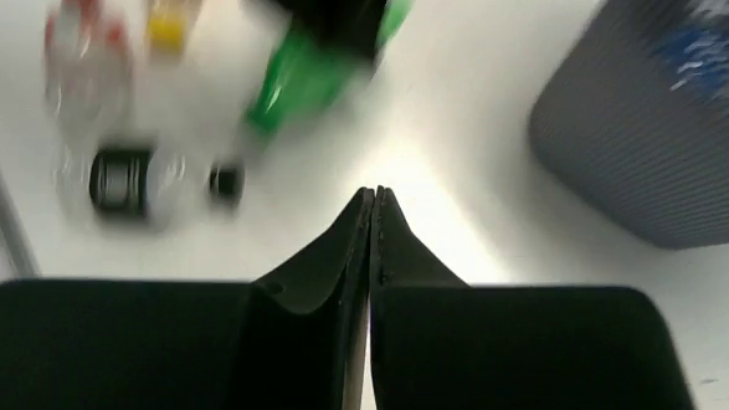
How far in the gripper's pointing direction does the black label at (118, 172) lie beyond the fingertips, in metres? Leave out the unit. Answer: 0.122
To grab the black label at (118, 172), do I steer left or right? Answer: left
